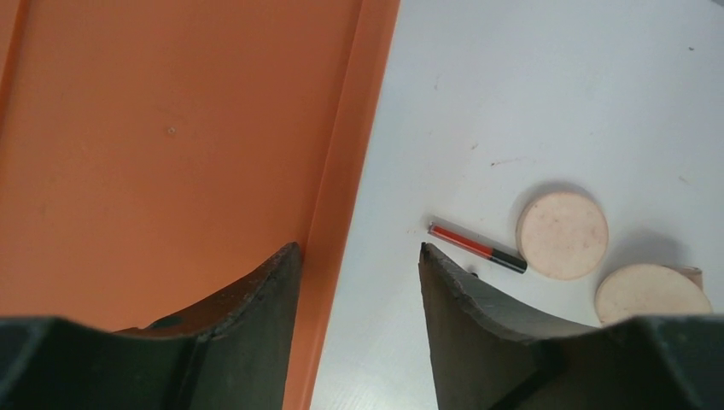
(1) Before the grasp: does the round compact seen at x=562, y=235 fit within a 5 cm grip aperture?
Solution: nope
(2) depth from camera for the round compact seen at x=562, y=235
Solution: ~36.1 cm
